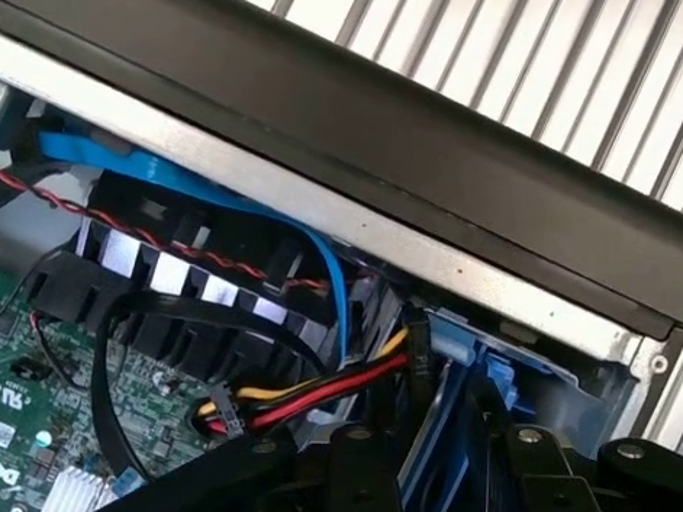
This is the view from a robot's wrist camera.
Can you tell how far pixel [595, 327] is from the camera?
153 millimetres.
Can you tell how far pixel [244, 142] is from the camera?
153 millimetres.
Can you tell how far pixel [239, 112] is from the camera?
151 millimetres.
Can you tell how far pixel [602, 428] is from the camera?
164 millimetres.
